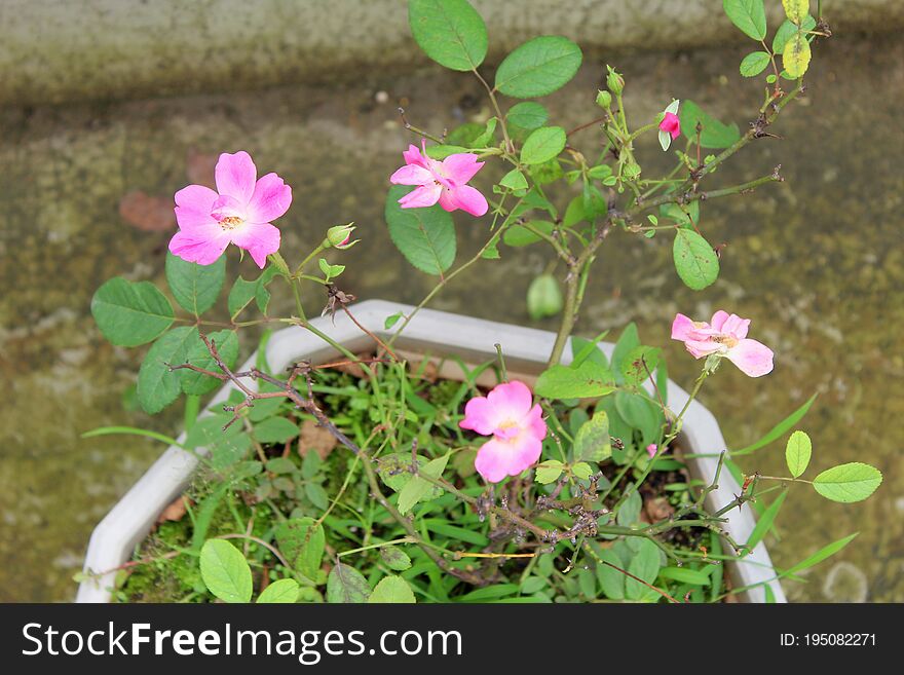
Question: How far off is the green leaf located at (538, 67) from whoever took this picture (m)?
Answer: Estimated at 0.561 metres.

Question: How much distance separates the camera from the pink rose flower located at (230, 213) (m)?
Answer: About 0.512 metres from the camera.

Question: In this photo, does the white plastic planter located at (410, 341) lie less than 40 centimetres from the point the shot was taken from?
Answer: Nope

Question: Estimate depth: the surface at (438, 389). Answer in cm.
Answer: Roughly 71.9 centimetres from the viewpoint.

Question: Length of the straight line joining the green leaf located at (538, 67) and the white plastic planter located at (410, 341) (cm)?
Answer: Close to 18.8 centimetres.

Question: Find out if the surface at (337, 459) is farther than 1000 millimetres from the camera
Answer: Nope

